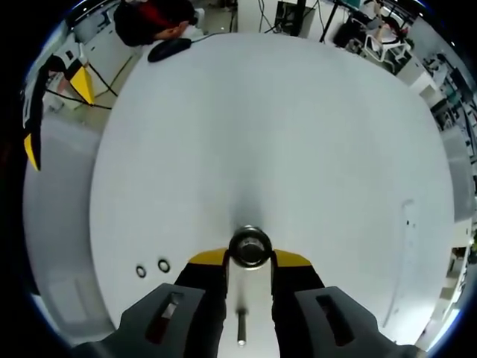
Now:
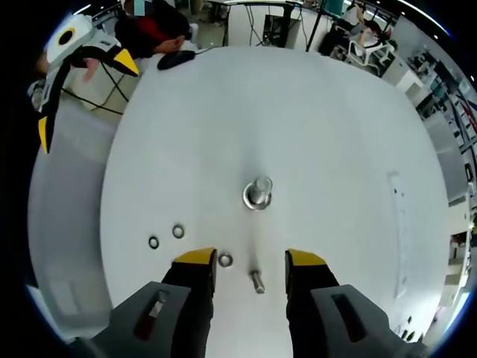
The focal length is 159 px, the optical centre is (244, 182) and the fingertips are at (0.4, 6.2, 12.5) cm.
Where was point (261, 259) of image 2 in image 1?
[250, 299]
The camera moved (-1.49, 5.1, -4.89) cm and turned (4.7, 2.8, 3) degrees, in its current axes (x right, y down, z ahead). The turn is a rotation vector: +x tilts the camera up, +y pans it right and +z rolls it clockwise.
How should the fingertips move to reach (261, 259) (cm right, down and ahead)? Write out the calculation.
In image 1: (250, 299)
Lens distortion: too large to triangulate
Depth by eye: about 19.0 cm
Right of the camera: about 2.2 cm
Down from the camera: about 10.1 cm
Offset = (right, down, depth) - fingertips = (2.2, 10.1, 19.0) - (0.4, 6.2, 12.5) = (1.8, 3.9, 6.5) cm
Is that point where the fingertips would close? no
